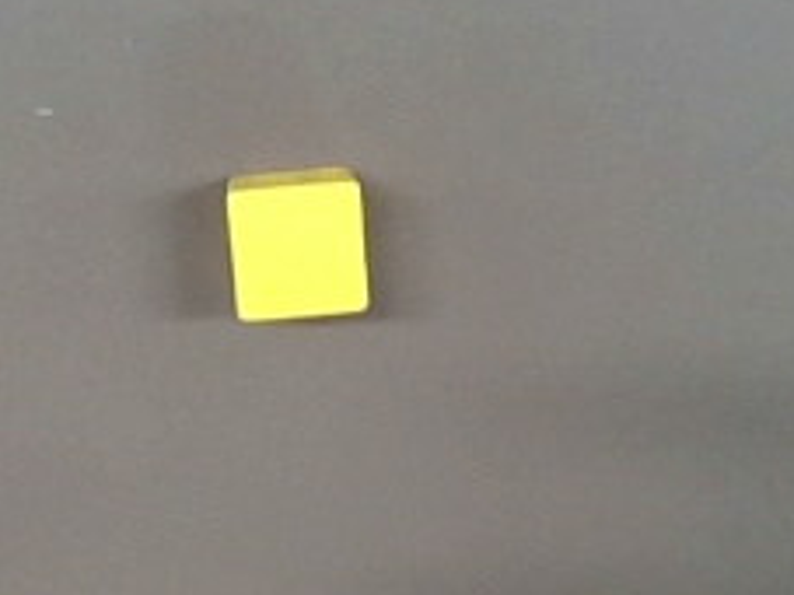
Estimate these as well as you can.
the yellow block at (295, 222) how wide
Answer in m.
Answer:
I'd estimate 0.048 m.
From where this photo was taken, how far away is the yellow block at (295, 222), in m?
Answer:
Its depth is about 0.499 m.
